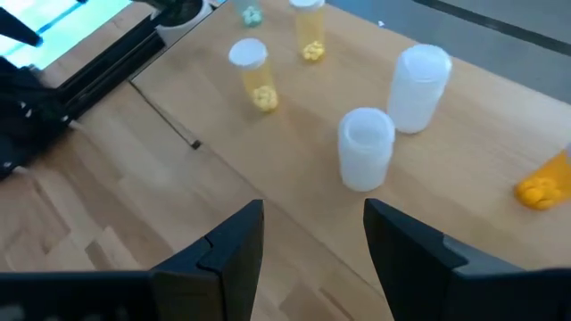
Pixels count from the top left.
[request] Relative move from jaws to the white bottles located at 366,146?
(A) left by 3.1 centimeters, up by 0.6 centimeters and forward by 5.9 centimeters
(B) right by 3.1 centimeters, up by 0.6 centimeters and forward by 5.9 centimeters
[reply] (B)
